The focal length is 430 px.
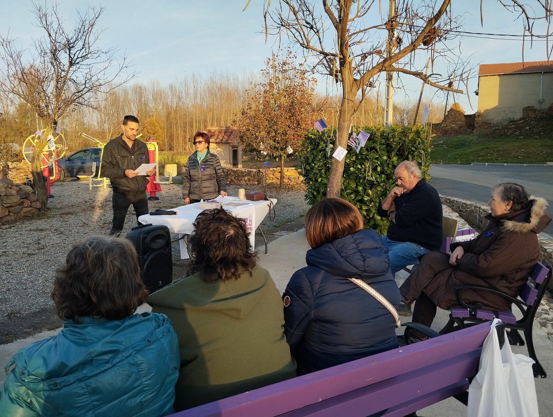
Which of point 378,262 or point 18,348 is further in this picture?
point 18,348

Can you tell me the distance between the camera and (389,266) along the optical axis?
205cm

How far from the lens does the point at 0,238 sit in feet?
24.2

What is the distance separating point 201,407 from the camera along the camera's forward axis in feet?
4.22

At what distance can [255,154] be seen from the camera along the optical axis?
1842 centimetres

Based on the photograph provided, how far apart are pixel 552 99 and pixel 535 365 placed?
4190cm

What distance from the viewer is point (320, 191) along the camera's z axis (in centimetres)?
743

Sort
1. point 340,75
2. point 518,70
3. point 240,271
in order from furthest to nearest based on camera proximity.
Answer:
point 518,70 > point 340,75 > point 240,271

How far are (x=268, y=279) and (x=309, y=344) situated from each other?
42cm

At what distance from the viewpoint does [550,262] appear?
4789mm

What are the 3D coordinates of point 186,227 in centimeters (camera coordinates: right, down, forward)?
(-98, 21, 466)

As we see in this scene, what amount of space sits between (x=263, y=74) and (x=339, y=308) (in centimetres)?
1712

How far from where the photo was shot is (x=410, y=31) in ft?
16.0

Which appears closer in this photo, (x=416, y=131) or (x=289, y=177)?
(x=416, y=131)

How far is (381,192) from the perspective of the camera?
696 centimetres

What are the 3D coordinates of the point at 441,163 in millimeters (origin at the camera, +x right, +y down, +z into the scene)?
(11081, -2987, 28672)

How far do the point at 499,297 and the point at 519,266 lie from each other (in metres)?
0.27

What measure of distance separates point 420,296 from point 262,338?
6.67 feet

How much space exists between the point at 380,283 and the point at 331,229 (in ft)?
1.15

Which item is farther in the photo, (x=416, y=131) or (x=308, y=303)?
(x=416, y=131)

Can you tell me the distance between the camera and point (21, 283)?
5043 mm

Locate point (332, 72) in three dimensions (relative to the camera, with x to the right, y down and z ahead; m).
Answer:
(0.73, -1.78, 5.59)

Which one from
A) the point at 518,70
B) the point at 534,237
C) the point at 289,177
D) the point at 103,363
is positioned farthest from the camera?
the point at 518,70
